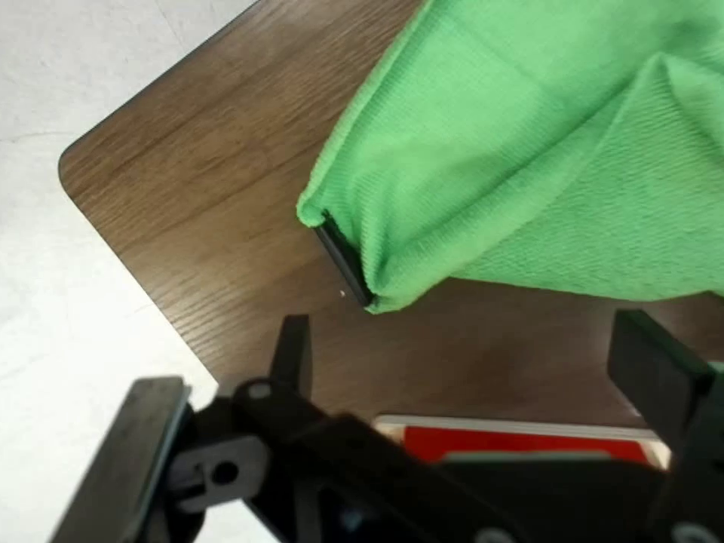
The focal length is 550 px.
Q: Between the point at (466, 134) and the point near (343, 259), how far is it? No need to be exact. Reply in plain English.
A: Roughly 3 inches.
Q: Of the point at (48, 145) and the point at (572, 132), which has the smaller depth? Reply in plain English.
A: The point at (572, 132) is in front.
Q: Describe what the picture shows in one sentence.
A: A green cloth partly covers a black object on a brown wooden-looking surface, with a dark gripper and a red item at the bottom of the view.
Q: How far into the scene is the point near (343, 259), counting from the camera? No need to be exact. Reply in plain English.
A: Somewhere near 10 inches.
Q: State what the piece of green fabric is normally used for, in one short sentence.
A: A cloth like this is normally used for wiping and cleaning surfaces.
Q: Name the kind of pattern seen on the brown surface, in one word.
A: Woodgrain
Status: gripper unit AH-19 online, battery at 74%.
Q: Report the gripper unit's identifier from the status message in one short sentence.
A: The gripper unit's identifier is AH-19.
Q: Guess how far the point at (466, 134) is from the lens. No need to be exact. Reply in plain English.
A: Estimated at 9 inches.
